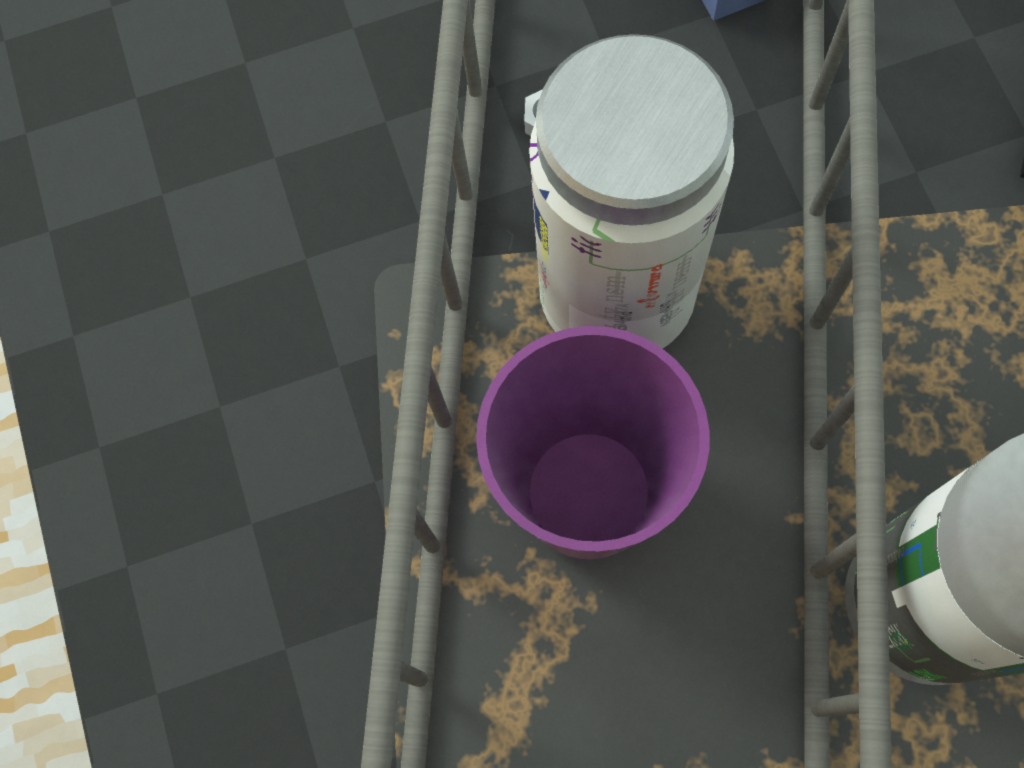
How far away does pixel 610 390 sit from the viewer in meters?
0.403

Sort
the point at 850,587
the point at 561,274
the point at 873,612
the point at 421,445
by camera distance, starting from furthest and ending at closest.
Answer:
1. the point at 850,587
2. the point at 561,274
3. the point at 421,445
4. the point at 873,612

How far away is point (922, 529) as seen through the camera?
1.093ft

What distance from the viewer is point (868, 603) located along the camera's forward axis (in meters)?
0.333

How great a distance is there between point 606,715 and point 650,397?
0.391ft

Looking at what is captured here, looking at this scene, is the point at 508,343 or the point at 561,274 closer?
the point at 561,274

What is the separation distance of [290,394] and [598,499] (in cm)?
13.1

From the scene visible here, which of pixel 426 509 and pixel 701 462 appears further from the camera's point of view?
pixel 426 509

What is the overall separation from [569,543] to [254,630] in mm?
150

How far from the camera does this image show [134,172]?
49.4 cm

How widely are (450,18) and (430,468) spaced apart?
0.165 meters

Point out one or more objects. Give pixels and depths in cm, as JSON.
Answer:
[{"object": "cup", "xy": [592, 440], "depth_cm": 44.2}]

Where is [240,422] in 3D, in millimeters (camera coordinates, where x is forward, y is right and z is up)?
(457, -109, -15)

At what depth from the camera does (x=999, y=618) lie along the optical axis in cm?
29.1

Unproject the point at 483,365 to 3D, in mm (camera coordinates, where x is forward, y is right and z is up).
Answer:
(457, -11, 7)

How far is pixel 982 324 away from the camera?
0.452m

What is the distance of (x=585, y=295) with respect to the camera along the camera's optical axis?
392mm

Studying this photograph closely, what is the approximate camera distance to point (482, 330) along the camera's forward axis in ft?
1.515
